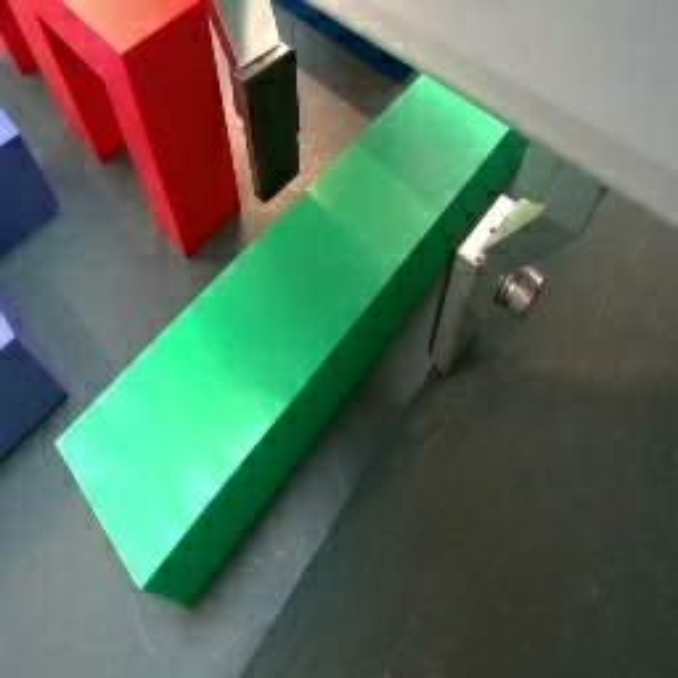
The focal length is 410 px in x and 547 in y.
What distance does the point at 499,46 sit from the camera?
6.0 centimetres

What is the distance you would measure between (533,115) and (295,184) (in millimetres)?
136

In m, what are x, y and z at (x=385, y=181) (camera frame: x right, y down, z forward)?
(0.018, -0.039, 0.136)

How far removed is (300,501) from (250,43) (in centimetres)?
11.0

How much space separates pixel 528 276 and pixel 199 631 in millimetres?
119

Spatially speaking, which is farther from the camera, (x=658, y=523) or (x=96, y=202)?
(x=96, y=202)

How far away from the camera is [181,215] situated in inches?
6.16

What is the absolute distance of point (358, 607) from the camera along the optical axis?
96mm

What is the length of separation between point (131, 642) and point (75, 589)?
2.2 cm

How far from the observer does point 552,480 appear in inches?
3.42

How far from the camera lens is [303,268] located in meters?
0.12

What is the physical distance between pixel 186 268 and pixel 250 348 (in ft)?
0.23

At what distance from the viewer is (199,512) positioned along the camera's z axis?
9.5cm

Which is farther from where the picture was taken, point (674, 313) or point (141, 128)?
point (141, 128)

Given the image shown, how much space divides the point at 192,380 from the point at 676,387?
0.11 m

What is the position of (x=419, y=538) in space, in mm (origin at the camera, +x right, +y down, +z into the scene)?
(21, 36, 99)

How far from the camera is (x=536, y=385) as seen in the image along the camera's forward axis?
0.351 feet

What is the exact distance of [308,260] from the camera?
0.12 m

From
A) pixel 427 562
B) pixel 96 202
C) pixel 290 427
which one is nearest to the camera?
pixel 427 562

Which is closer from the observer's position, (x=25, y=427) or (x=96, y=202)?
(x=25, y=427)

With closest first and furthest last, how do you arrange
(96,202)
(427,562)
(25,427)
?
(427,562) → (25,427) → (96,202)

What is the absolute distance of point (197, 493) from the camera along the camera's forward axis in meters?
0.10

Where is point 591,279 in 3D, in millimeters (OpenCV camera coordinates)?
(76, -13, 119)
